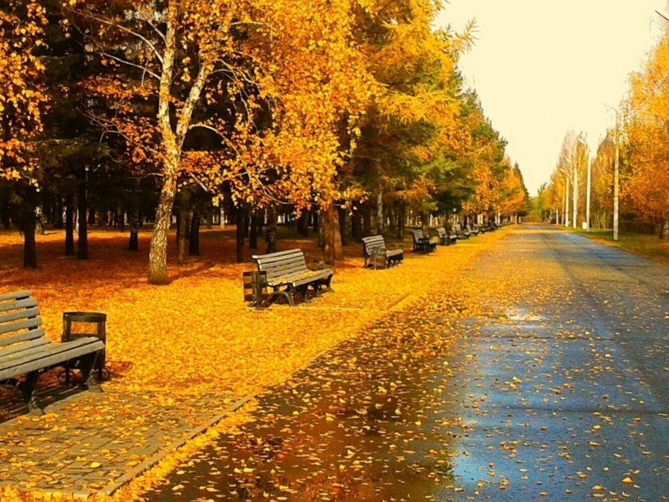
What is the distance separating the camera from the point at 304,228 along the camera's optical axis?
59144mm

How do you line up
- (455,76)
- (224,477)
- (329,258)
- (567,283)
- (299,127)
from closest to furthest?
(224,477), (299,127), (567,283), (329,258), (455,76)

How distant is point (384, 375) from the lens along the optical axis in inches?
393

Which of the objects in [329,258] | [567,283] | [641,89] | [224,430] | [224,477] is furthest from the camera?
[641,89]

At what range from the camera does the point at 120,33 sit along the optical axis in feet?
72.8

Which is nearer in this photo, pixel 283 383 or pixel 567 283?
pixel 283 383

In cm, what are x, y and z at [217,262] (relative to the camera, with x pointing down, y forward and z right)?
(36, 2928, -379)

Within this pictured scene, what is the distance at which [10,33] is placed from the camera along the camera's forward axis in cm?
1801

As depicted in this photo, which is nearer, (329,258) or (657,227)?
(329,258)

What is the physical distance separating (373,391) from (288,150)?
889 centimetres

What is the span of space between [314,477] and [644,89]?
189 feet

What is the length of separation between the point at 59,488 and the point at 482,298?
1427cm

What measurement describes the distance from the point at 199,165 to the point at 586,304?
8.32 metres

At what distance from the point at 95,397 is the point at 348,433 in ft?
8.29

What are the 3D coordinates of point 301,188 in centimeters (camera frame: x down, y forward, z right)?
(-125, 1814, -66)

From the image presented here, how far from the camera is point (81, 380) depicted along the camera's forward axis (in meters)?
8.86

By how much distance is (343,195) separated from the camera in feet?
70.7

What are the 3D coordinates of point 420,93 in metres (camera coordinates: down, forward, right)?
(-4.33, 25.27, 2.33)

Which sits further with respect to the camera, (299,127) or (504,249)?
(504,249)

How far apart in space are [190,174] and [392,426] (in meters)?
14.1

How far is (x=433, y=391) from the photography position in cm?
915

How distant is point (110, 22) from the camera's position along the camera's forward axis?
17.2 metres

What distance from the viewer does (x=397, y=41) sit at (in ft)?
81.8
